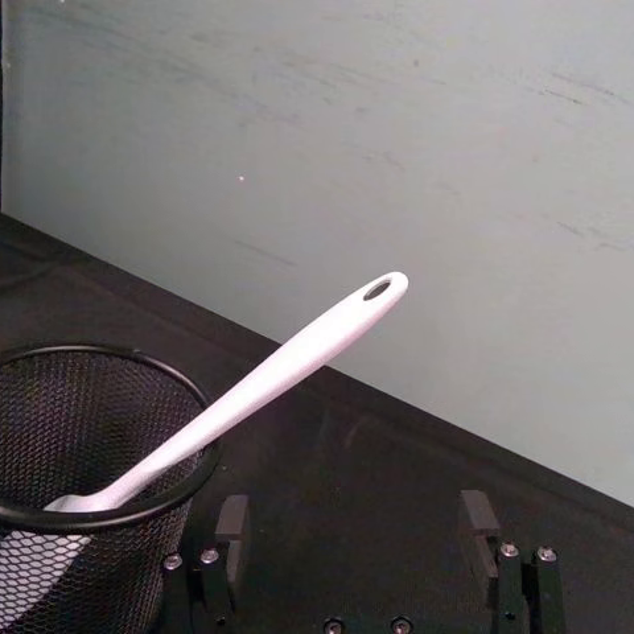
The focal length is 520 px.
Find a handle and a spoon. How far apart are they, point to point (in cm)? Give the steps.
Handle: pixel (355, 313), depth ≈ 16.4 cm
Spoon: pixel (12, 588), depth ≈ 14.5 cm
Difference across the image ≈ 12.5 cm
Depth difference = 16.4 − 14.5 = 1.9 cm
Total distance = √(difference across the image² + depth difference²) = √(12.5² + 1.9²) = 12.6 cm
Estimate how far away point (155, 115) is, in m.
0.740
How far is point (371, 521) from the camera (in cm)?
31.5
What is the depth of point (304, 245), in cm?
73.9
